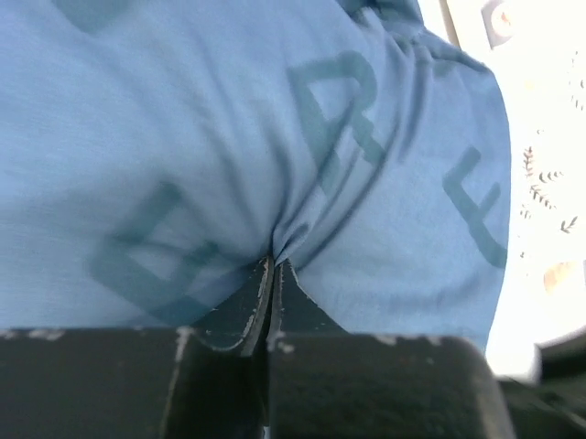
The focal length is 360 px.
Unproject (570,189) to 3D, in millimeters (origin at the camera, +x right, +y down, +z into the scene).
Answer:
(306, -30, 388)

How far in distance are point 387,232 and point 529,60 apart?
13.39 inches

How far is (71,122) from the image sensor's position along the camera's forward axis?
0.124 metres

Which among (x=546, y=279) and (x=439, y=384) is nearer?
(x=439, y=384)

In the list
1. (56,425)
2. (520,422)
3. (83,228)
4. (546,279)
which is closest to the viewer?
(56,425)

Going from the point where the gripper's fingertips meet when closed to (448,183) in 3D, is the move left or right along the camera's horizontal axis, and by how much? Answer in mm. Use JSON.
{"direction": "right", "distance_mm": 86}

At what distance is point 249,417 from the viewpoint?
6.6 cm

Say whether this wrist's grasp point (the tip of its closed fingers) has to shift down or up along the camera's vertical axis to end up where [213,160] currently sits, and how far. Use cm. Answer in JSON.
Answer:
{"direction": "up", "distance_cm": 4.0}

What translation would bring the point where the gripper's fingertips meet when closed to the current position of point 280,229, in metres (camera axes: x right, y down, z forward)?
(0.001, -0.013, 0.005)

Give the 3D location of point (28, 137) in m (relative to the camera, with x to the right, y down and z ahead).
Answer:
(-0.087, -0.027, 0.118)

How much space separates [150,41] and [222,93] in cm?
3.3

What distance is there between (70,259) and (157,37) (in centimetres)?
8.9

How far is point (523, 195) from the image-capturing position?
397mm

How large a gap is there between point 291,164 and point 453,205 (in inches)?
3.54

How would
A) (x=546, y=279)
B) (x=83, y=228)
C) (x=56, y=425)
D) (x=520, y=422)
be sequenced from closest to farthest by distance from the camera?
1. (x=56, y=425)
2. (x=83, y=228)
3. (x=520, y=422)
4. (x=546, y=279)

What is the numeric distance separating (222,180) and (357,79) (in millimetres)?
87

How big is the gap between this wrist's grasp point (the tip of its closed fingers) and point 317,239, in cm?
2.0

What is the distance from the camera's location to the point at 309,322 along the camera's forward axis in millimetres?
80

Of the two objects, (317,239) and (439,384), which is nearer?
(439,384)

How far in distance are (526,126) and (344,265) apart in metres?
0.347

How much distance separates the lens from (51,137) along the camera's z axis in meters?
0.120

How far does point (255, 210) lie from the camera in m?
0.148

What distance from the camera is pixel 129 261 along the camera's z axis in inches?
5.11

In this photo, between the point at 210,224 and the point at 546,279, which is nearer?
the point at 210,224

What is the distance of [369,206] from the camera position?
0.542 feet

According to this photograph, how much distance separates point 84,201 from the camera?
0.399 feet

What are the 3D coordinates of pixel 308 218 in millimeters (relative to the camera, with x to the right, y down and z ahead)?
(7, 0, 153)
